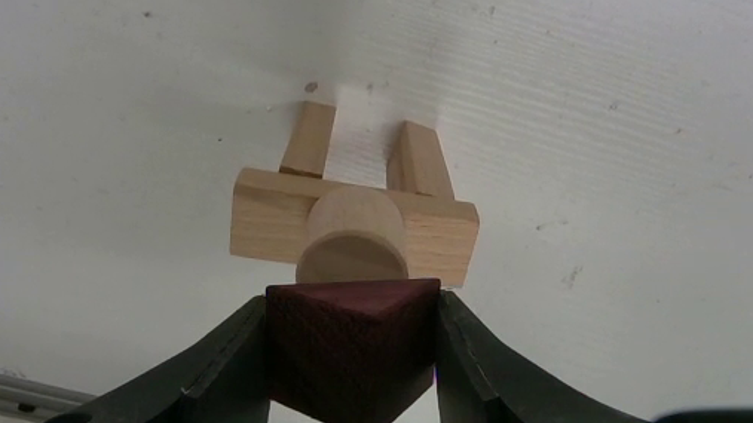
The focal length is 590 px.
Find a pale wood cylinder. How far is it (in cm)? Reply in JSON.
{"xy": [354, 224], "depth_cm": 15.2}
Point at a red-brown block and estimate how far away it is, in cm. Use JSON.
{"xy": [351, 351], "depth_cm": 12.5}
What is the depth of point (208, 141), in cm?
25.8
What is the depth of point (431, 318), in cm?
14.1
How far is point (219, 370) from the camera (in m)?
0.095
